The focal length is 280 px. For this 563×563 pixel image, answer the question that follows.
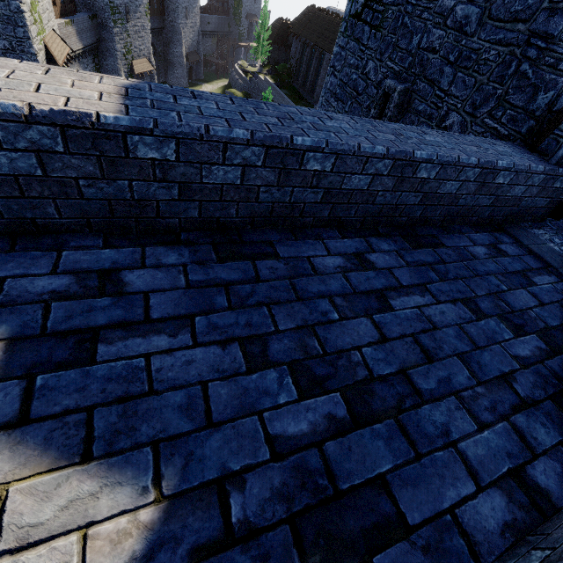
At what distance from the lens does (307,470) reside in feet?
5.46

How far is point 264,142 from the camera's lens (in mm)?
2457

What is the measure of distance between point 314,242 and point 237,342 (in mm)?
1605

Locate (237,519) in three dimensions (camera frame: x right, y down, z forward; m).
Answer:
(-0.22, 1.23, 1.45)

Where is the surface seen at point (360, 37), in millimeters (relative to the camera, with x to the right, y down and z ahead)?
(2294, -7114, 8203)

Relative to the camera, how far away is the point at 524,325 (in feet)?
10.3

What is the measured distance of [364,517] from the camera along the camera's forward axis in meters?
1.59

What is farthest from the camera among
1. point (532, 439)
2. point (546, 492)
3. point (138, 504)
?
point (532, 439)

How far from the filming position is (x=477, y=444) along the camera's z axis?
2.01 m

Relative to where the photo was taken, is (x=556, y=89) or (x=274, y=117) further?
(x=556, y=89)

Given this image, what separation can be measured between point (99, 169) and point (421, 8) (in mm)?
8159

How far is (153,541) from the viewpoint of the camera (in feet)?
4.37

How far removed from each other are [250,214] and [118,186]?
1210 mm

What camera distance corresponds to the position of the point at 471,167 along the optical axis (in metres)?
3.58

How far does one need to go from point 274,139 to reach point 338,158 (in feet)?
2.36

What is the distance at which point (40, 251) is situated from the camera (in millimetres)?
2285

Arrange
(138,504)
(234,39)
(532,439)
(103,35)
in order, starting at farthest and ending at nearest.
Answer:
(234,39)
(103,35)
(532,439)
(138,504)

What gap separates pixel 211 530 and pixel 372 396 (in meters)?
1.31

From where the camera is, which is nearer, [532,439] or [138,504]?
[138,504]

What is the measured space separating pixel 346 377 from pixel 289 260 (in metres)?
1.30

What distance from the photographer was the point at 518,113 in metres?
4.90

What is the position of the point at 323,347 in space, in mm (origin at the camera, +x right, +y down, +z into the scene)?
(344, 540, 2320)
